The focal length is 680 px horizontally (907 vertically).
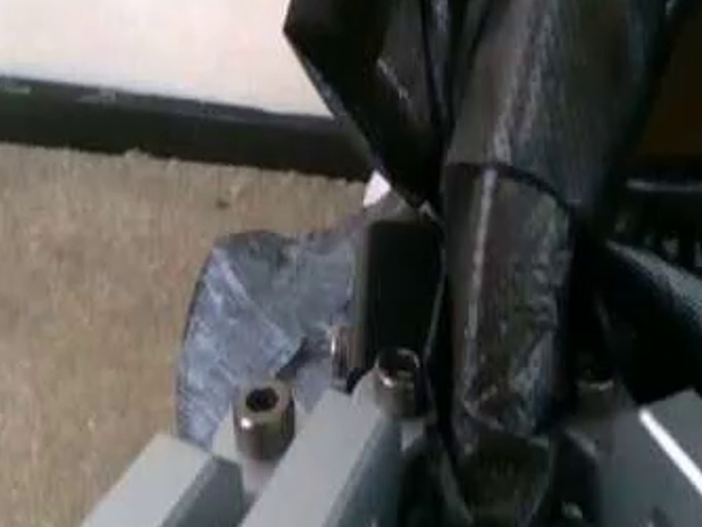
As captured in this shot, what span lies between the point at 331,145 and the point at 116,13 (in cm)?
18.1

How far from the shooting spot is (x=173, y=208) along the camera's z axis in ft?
1.824

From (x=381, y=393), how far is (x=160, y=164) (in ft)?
1.662

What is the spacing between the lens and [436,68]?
10.7cm

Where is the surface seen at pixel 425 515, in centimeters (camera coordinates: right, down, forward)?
(1.0, 2.5, 9.3)

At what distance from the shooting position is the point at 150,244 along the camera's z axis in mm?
540

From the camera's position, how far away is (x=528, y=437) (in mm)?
89

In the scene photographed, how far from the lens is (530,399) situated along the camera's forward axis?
0.089 m

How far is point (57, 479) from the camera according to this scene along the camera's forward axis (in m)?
0.460

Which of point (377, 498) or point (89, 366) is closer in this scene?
point (377, 498)

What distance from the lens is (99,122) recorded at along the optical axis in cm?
54.5

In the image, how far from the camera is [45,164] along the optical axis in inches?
21.75

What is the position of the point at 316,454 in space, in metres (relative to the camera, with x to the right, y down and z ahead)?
(-0.004, 0.017, 0.082)

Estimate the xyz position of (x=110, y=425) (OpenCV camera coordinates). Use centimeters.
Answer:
(-16.3, 8.2, 47.9)

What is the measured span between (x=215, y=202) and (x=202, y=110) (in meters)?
0.058

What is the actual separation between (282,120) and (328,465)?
483mm

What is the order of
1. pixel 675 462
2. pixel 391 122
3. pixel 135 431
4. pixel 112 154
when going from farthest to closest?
pixel 112 154
pixel 135 431
pixel 391 122
pixel 675 462

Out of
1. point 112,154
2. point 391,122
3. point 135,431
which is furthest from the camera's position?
point 112,154

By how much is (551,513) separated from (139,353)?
451 millimetres

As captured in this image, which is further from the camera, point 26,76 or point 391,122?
point 26,76

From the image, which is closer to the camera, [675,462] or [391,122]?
[675,462]

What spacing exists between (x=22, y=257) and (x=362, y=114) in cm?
47.5

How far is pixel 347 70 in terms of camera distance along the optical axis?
111 mm
